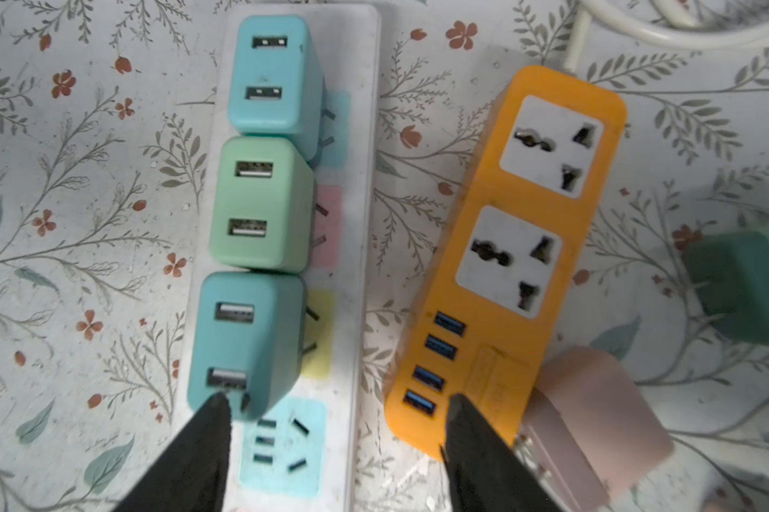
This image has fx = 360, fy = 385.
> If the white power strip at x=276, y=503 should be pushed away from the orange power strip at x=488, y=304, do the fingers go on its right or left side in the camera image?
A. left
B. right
B
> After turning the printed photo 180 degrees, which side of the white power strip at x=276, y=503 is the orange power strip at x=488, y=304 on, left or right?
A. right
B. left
B
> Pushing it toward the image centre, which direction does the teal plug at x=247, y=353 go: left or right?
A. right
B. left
A
